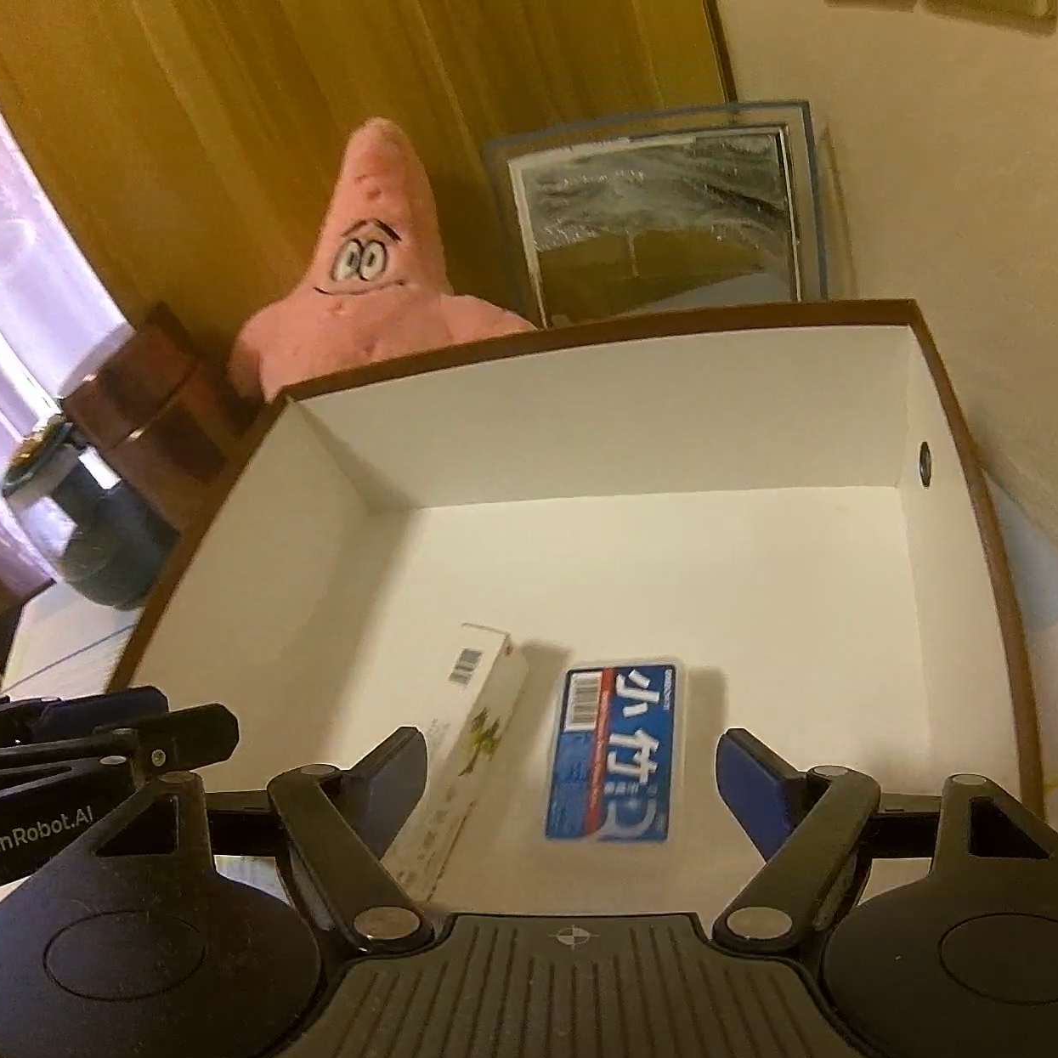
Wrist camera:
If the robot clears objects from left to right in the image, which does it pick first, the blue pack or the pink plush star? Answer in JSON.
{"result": "the pink plush star"}
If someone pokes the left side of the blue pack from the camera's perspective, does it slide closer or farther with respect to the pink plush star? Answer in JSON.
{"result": "farther"}
